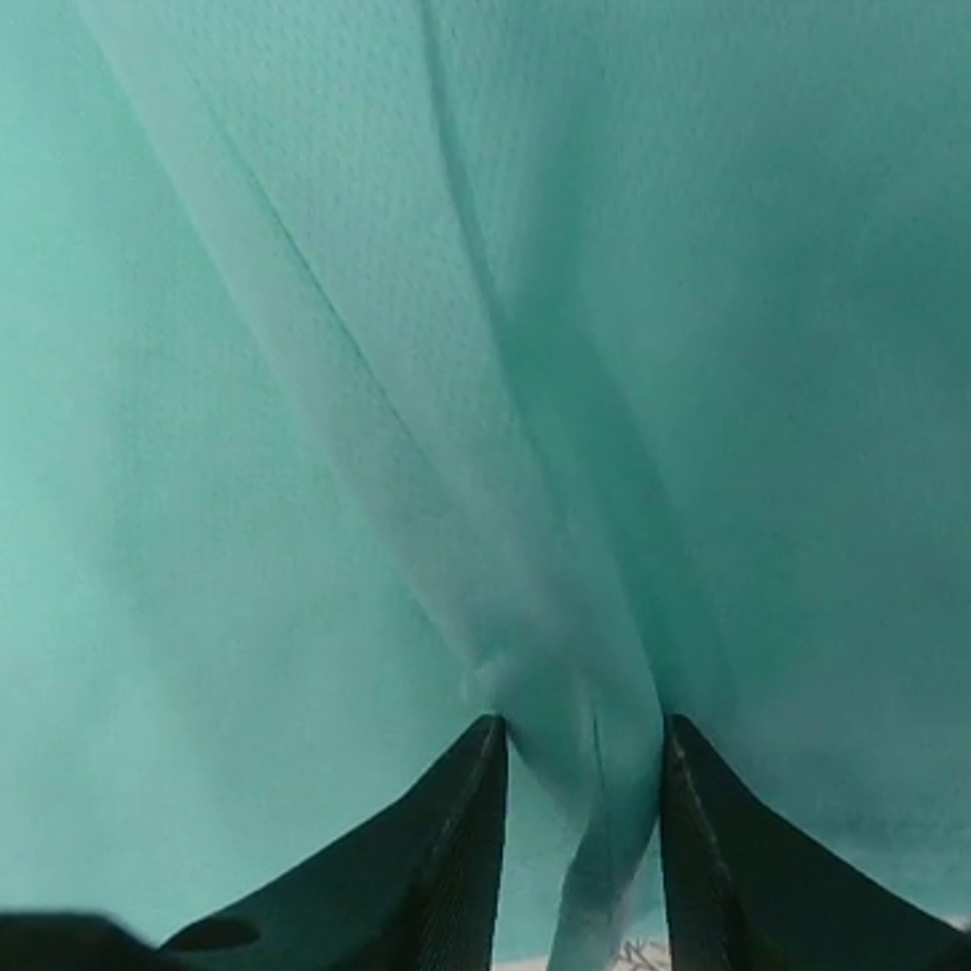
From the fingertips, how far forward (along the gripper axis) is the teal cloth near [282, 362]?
3.0 cm
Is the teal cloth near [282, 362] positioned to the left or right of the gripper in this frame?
left
